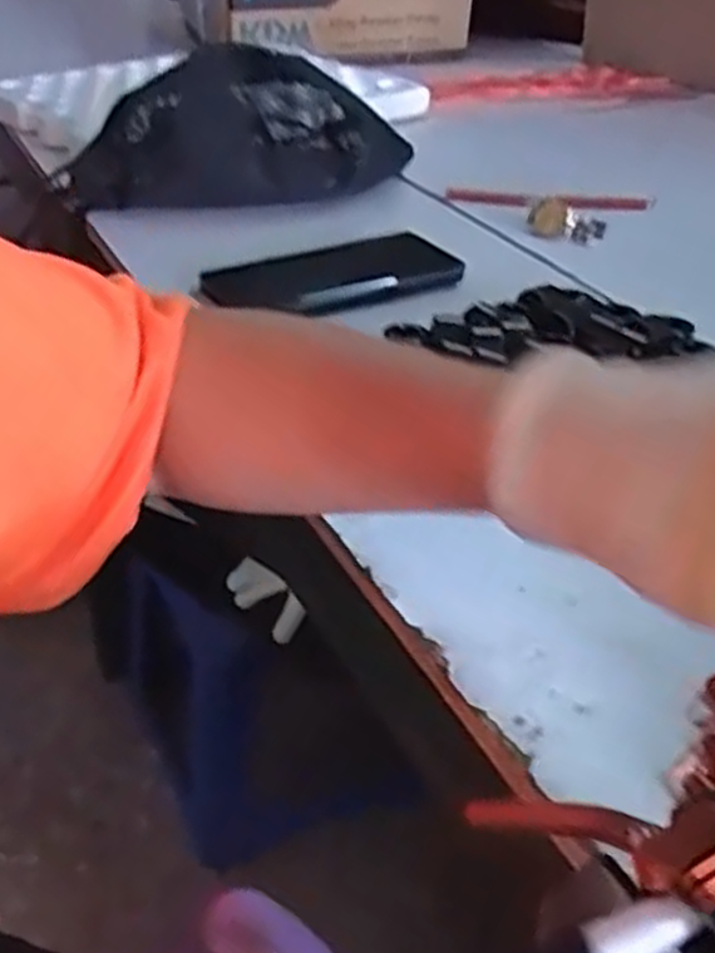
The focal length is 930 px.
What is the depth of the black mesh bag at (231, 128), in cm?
74.5
